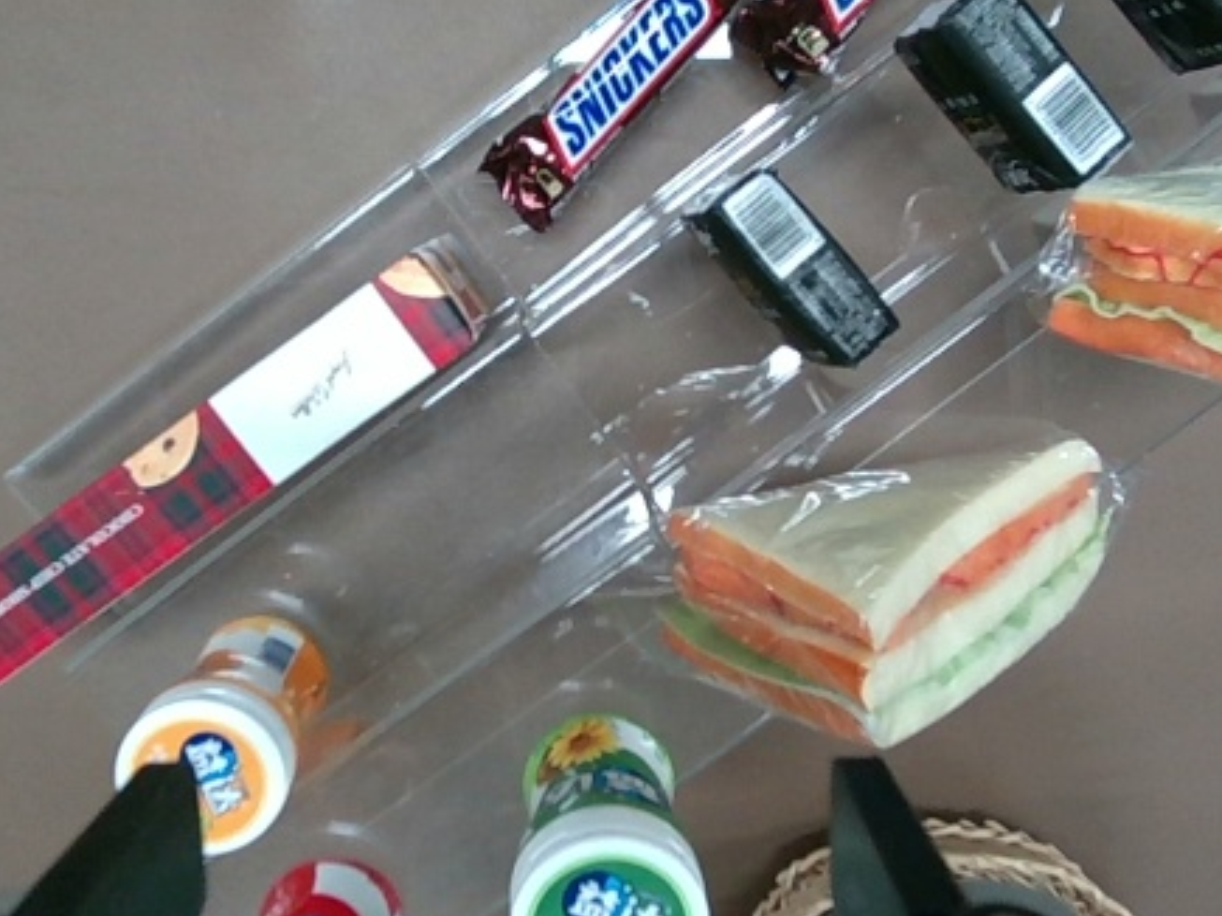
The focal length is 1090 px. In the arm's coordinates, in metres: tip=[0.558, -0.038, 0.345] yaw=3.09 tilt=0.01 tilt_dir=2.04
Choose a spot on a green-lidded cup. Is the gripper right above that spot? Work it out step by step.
Green-lidded cup: pixel (611, 906)
Going straight down, the gripper lands at: (571, 408)
Offset right in the picture ≈ 0.013 m
Offset up in the picture ≈ -0.103 m
Picture right, in the arm's axes = (cos(yaw), sin(yaw)) = (cos(3.09), sin(3.09)) = (-0.999, 0.052)
Picture up, in the arm's axes = (-sin(yaw), cos(yaw)) = (-0.052, -0.999)
Move = offset right × picture right + offset up × picture up = 0.013 × (-0.999, 0.052) + (-0.103) × (-0.052, -0.999) = (-0.008, 0.104) m
Goal = tip + move = (0.558, -0.038) + (-0.008, 0.104) = (0.550, 0.066) m
Length of the move = √((-0.008)² + 0.104²) = 0.104 m
Lined up (within 0.02 m)? 0.104 ≥ 0.02, so no
